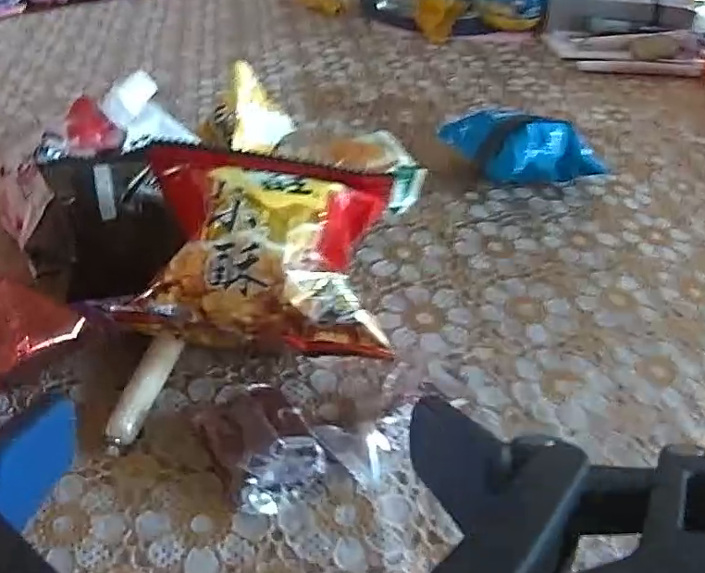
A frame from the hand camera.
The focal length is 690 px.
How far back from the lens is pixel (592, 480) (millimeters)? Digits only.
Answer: 90
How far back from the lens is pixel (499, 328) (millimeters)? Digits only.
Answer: 302
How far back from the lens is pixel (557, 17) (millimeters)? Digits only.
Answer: 568
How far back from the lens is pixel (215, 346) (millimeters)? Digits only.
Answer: 265
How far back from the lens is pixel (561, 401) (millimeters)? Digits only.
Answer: 270
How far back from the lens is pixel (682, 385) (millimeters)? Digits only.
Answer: 277
